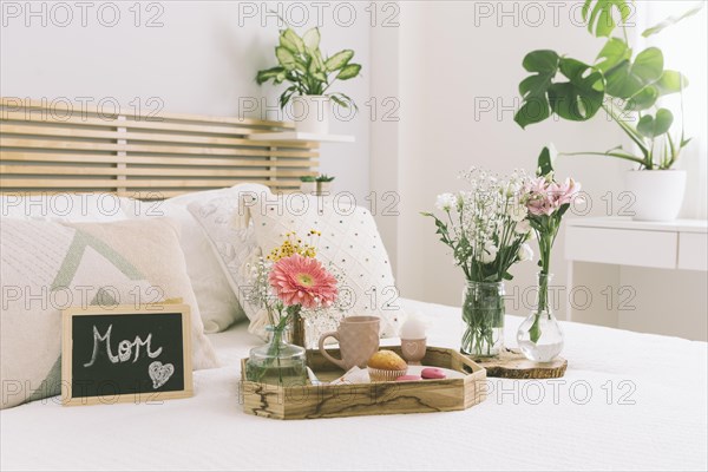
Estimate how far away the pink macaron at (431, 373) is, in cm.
137.3
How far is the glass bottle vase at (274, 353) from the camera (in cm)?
135.5
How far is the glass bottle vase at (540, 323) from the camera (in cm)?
160.4
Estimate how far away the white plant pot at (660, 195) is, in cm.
284.0
